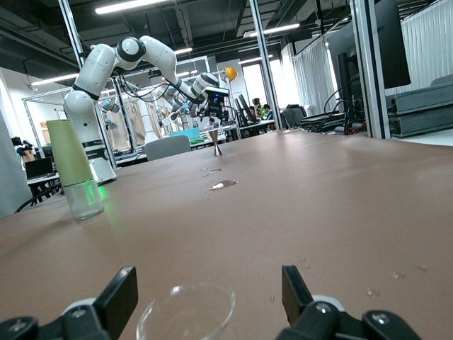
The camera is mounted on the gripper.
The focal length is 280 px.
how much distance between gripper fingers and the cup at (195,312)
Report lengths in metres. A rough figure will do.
The fingertips are 0.09 metres from the cup at (195,312).
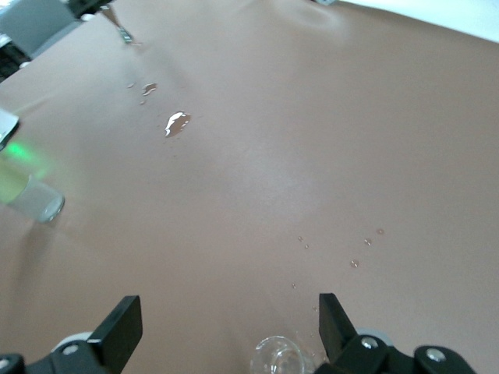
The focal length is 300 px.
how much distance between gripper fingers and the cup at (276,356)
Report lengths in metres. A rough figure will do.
The fingertips are 0.20 metres from the cup at (276,356).
